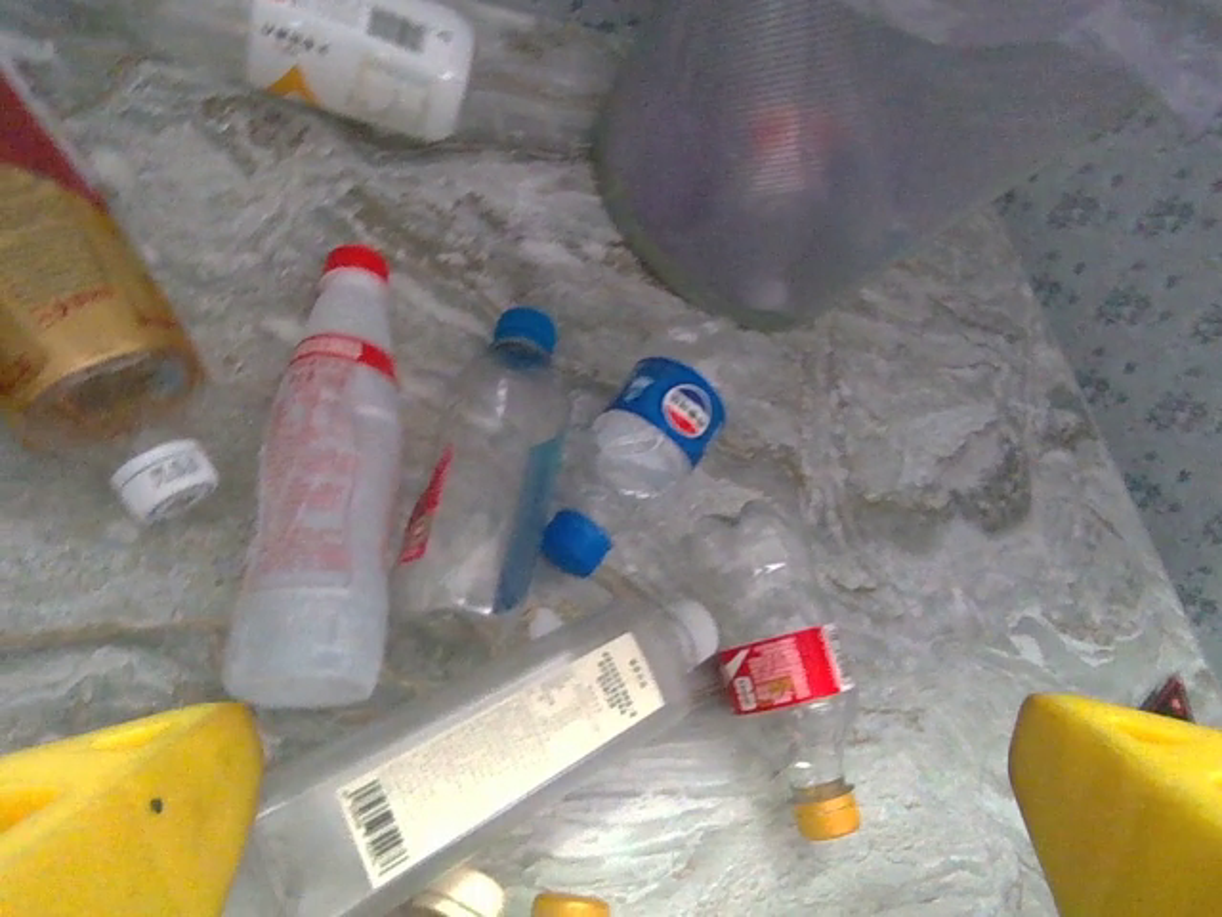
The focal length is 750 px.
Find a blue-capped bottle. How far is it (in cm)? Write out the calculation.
Position in the image: (468, 549)
Endpoints: (435, 453), (552, 485)
Span in the image = sqrt((552 - 435)^2 + (485 - 453)^2) = 121 px
True span ≈ 5.3 cm
Depth = focal length * true span / span in the image = 750 * 5.3 / 121 = 32.9 cm
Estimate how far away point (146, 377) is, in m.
0.262
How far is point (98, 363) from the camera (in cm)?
24.6
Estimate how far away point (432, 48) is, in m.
0.367
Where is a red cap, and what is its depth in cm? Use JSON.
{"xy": [350, 256], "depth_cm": 34.5}
